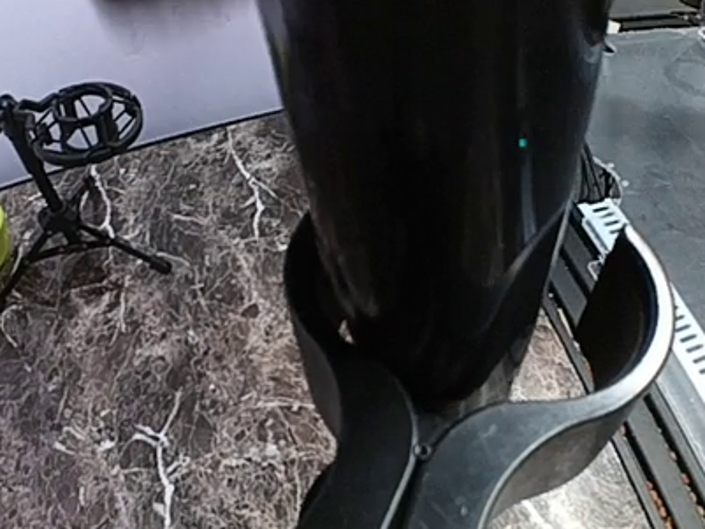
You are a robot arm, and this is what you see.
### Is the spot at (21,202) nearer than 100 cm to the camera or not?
Yes

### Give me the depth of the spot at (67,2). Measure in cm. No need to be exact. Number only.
62

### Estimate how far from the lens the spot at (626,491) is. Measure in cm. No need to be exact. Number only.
38

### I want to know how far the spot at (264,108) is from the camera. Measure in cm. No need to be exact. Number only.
79

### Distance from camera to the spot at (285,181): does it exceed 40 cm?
Yes

